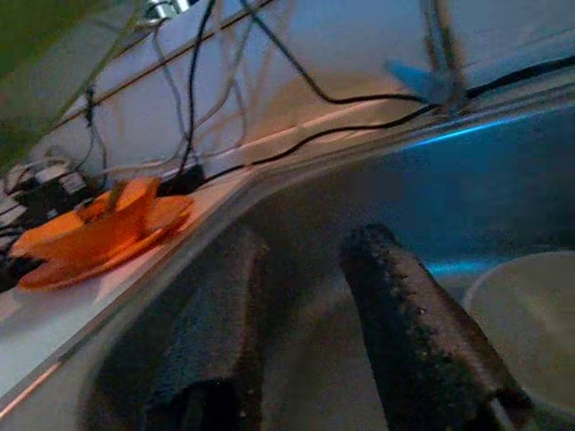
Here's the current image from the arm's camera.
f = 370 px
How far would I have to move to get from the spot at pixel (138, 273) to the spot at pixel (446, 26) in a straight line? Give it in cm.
My estimate is 40.6 cm.

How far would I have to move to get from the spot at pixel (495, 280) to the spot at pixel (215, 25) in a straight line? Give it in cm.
My estimate is 43.5 cm.

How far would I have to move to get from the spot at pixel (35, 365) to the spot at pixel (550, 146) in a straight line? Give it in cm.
My estimate is 46.2 cm.

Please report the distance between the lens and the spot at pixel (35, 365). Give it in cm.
Around 26.7 cm.

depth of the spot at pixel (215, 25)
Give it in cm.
The spot at pixel (215, 25) sits about 45.8 cm away.

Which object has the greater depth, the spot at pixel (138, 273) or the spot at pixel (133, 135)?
The spot at pixel (133, 135) is the more distant one.

